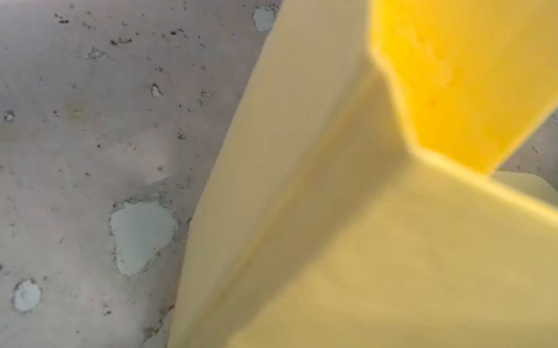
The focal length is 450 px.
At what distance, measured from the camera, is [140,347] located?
0.118m

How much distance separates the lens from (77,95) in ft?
0.456

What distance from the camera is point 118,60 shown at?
150mm

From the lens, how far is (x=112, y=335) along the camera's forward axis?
116 millimetres

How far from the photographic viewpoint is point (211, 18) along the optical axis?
0.575 ft

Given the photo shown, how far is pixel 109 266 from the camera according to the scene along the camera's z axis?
0.403 feet

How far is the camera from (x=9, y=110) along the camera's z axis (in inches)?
5.06

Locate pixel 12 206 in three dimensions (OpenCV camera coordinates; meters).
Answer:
(-0.071, 0.008, 0.119)

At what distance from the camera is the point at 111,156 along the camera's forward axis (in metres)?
0.136

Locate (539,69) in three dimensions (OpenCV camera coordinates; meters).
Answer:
(0.029, -0.011, 0.049)

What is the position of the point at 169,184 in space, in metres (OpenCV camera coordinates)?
(-0.034, 0.004, 0.140)

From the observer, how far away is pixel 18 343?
0.107 metres
